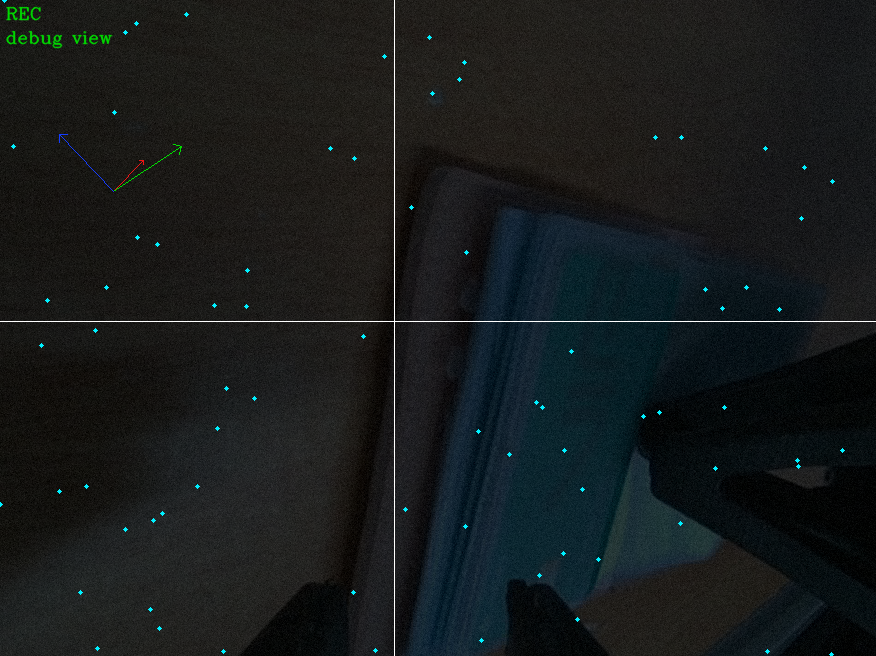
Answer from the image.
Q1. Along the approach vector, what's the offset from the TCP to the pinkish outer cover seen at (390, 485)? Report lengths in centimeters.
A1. 4.0cm

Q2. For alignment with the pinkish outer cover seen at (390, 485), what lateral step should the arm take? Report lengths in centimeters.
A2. 0.7cm to the left

